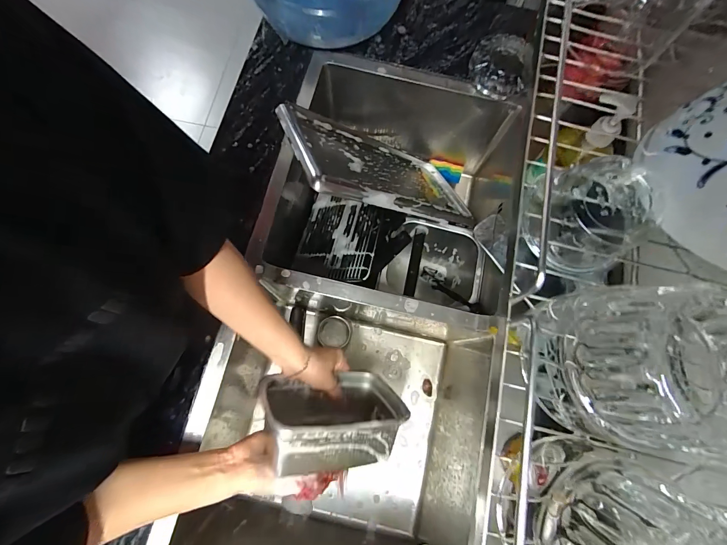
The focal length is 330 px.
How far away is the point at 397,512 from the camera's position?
23.95 inches

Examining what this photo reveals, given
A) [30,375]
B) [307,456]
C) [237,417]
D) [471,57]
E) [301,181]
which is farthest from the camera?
[301,181]

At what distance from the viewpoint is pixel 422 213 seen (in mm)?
553

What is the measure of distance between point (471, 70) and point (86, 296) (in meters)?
0.619

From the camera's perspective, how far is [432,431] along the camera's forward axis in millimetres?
658

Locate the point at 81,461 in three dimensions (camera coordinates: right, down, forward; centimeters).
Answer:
(-21.7, 14.6, 25.3)

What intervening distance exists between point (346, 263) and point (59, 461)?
415 millimetres

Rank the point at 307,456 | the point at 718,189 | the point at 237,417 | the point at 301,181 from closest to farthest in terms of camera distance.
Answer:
the point at 718,189, the point at 307,456, the point at 237,417, the point at 301,181

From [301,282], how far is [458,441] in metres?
0.357

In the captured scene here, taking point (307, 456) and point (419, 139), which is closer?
point (307, 456)

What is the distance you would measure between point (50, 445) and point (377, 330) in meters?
0.521

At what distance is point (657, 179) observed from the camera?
20.4 centimetres

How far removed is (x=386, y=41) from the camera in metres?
0.580

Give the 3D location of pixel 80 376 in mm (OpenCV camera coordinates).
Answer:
(-212, 78, 245)

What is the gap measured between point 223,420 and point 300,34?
0.696 m

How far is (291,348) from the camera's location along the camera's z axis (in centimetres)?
43.5

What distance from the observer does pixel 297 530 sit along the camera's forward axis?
551 mm

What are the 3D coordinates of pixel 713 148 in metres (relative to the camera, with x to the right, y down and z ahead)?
(0.193, -0.068, 0.180)

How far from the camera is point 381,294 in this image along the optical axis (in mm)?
486

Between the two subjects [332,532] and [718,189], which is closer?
[718,189]

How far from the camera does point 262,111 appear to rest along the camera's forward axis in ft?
1.750

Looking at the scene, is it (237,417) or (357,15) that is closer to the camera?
(357,15)

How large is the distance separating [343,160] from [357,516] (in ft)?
2.076
